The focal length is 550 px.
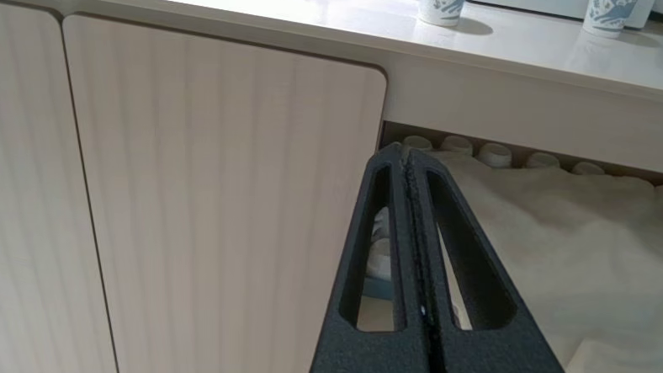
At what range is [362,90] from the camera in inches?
26.29

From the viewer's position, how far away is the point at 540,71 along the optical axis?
62.3 centimetres

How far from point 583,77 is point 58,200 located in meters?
0.751

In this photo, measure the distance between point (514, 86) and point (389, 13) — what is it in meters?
0.194

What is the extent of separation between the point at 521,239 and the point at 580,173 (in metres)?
0.197

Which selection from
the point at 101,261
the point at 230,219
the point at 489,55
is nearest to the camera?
the point at 489,55

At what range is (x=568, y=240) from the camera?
2.917 ft

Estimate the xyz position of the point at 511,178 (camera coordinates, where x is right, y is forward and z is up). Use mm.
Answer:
(320, 967, 14)

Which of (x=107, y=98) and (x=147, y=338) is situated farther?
(x=147, y=338)

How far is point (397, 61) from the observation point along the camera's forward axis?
25.67 inches

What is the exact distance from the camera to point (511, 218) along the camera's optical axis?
91.8cm

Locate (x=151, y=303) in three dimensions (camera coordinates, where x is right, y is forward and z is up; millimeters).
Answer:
(-303, 943, -196)

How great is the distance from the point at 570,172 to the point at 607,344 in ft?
1.031

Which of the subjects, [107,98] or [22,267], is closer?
[107,98]

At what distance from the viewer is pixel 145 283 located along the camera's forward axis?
3.006 feet

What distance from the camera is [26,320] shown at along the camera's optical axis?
1.026 m

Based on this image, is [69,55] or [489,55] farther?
[69,55]

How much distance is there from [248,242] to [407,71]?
35.2 centimetres

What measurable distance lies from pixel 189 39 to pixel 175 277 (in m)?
0.401

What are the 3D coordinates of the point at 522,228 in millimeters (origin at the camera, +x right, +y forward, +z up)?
(319, 911, -70)

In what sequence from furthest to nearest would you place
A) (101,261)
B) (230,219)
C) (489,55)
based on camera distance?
(101,261)
(230,219)
(489,55)

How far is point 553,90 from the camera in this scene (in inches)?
24.93

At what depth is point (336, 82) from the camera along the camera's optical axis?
66.9cm
